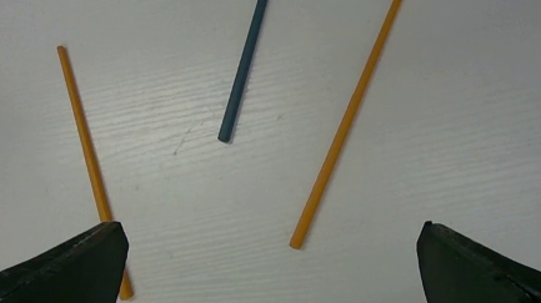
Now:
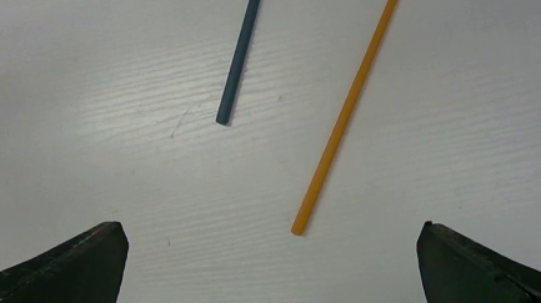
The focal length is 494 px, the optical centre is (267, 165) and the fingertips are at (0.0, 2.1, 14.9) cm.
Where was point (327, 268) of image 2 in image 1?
[325, 281]
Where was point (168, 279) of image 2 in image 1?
[168, 292]
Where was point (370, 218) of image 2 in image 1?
[367, 232]
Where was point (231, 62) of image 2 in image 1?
[233, 83]
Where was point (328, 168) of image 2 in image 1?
[326, 184]
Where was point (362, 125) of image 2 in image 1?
[359, 142]
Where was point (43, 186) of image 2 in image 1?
[48, 200]
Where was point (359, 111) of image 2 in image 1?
[355, 129]
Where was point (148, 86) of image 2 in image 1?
[152, 105]
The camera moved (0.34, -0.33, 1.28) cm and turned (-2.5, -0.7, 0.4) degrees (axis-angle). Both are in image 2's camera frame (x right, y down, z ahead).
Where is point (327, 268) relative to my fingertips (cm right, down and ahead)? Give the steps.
Same point in image 1: (325, 281)
Lens distortion: small
With the camera's turn undone = (325, 281) rotated by (2.5, 0.7, -0.4) degrees = (331, 258)
Disparity in y = 258 - 268 = -10 px
Pixels from centre = 258 - 165 = 93 px
Depth = (focal length * move down - pixels from centre * move ahead) / disparity = (494 * (-0.33) - 93 * 1.28) / (-10) = (-163.02 - 119.04) / (-10) = -282.06 / (-10) = 28.2 cm
Right of the camera = (x - centre x) * depth / focal length = (327 - 267) * 28.2 / 494 = 3.4 cm
Down from the camera = (y - centre y) * depth / focal length = (268 - 165) * 28.2 / 494 = 5.9 cm
Offset = (right, down, depth) - fingertips = (3.4, 5.9, 28.2) - (0.0, 2.1, 14.9) = (3.4, 3.8, 13.3) cm
Between the fingers? no
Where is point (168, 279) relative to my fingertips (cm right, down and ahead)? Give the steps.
Same point in image 1: (168, 292)
Lens distortion: small
With the camera's turn undone = (168, 292) rotated by (2.5, 0.7, -0.4) degrees = (176, 270)
Disparity in y = 270 - 279 = -9 px, too small to triangulate
Depth ~ 31.2 cm
Right of the camera = (x - centre x) * depth / focal length = (168 - 267) * 31.2 / 494 = -6.3 cm
Down from the camera = (y - centre y) * depth / focal length = (279 - 165) * 31.2 / 494 = 7.2 cm
Offset = (right, down, depth) - fingertips = (-6.3, 7.2, 31.2) - (0.0, 2.1, 14.9) = (-6.3, 5.1, 16.3) cm
Between the fingers? no
